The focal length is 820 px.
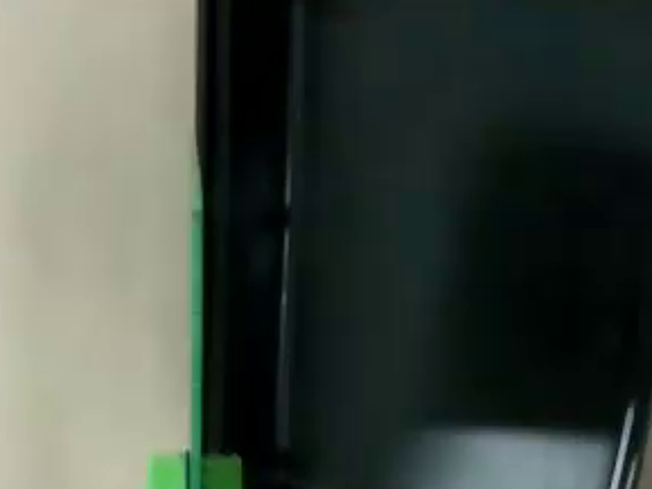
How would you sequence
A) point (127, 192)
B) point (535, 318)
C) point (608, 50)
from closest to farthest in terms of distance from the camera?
point (608, 50) < point (535, 318) < point (127, 192)

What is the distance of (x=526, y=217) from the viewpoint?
0.20 m

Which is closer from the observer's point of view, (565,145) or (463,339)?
(565,145)

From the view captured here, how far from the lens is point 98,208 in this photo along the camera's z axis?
316mm

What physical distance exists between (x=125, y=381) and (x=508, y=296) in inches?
6.98

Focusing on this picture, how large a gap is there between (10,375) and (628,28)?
332mm

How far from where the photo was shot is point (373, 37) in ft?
0.73

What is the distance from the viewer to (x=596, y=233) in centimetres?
19.0

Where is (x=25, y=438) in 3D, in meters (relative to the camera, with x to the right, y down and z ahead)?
(-0.152, 0.100, 0.385)

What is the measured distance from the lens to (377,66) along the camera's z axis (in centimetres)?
22.3

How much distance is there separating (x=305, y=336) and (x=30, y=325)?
6.85 inches

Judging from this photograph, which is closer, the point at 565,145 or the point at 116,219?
the point at 565,145

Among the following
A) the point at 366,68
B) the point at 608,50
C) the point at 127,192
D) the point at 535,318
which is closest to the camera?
the point at 608,50

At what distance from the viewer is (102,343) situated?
32.8 cm

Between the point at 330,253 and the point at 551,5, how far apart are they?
3.89 inches

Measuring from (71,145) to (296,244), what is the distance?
126 mm

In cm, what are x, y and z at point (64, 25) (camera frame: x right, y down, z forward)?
(-10.6, -9.2, 31.4)

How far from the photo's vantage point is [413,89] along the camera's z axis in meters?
0.22

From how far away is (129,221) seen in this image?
30.5 cm

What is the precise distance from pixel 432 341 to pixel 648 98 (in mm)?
90

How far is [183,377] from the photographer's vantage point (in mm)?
297

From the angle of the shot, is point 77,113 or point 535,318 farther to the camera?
point 77,113

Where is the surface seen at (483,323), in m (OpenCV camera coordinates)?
(0.043, 0.021, 0.213)
